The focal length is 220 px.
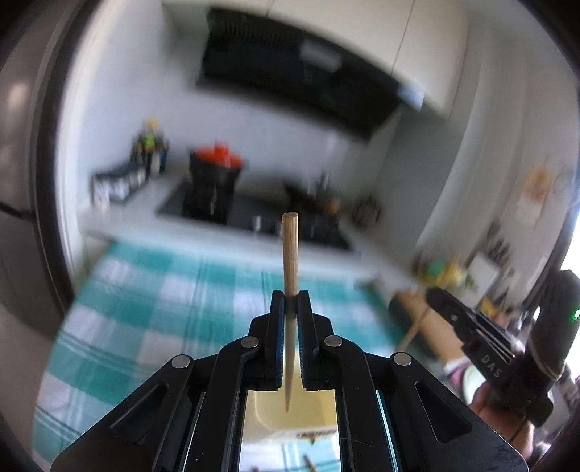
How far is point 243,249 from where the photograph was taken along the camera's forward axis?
0.623 meters

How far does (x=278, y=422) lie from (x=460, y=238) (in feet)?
3.348

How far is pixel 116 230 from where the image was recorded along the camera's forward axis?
1.629 feet

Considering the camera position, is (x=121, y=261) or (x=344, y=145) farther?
(x=344, y=145)

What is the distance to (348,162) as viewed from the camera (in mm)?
1137

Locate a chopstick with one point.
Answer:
(291, 254)

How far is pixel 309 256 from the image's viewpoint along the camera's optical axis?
0.713m

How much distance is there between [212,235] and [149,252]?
0.191 m

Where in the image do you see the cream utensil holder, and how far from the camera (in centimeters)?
(268, 410), 20.8 centimeters

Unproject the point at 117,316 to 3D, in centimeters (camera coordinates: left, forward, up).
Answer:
(34.1, 33.5, -15.2)

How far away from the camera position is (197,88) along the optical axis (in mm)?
801

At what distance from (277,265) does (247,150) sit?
25.16 inches

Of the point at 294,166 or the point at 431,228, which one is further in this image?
the point at 294,166

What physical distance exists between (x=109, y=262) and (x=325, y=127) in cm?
107.4

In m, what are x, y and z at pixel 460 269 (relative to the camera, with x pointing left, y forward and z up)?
(-0.715, 0.722, -0.119)

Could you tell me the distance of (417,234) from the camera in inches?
34.26

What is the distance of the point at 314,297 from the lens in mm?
628

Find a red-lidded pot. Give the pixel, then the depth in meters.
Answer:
(216, 171), 0.716 meters

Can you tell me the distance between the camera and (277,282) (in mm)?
632

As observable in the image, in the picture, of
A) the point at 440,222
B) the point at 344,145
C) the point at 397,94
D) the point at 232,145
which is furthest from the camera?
the point at 344,145
